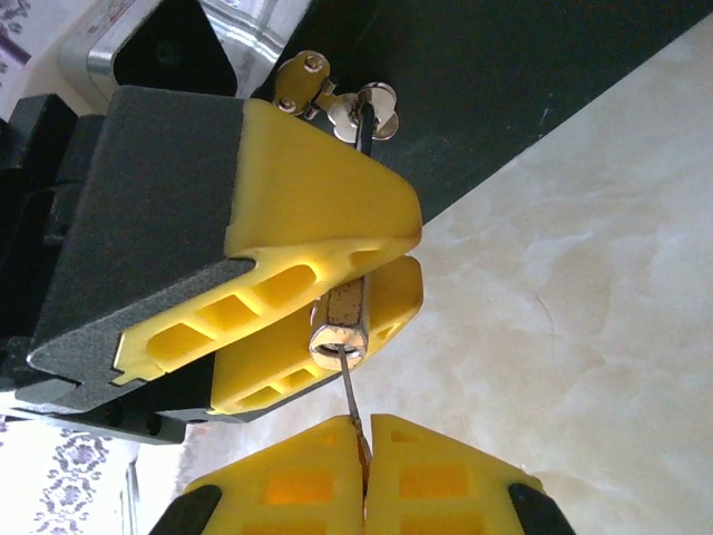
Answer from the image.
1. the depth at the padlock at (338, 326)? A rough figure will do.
9 cm
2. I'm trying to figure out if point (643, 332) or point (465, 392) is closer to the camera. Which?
point (643, 332)
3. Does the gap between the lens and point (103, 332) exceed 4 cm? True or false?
true
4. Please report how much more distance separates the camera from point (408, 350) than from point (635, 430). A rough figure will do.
8 cm
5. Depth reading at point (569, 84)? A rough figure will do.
12 cm
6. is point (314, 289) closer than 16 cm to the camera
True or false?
true
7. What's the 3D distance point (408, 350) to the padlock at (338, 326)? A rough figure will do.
9 cm
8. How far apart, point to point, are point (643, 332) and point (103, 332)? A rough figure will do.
11 cm
